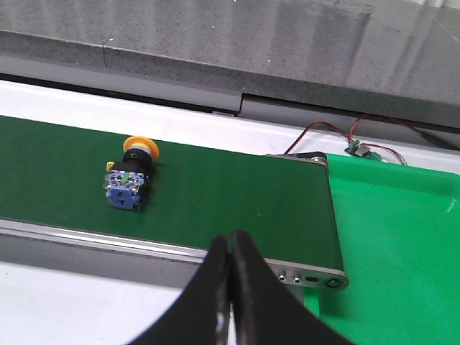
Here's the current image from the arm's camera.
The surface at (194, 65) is 9 centimeters above the work surface.
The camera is 34 centimeters above the work surface.
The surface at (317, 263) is 7 centimeters above the work surface.
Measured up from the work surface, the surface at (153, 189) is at 7 centimeters.
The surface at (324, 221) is 7 centimeters above the work surface.
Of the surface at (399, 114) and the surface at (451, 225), the surface at (451, 225) is lower.
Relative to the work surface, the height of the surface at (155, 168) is 7 centimeters.
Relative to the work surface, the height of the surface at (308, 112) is 3 centimeters.
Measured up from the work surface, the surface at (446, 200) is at 0 centimeters.
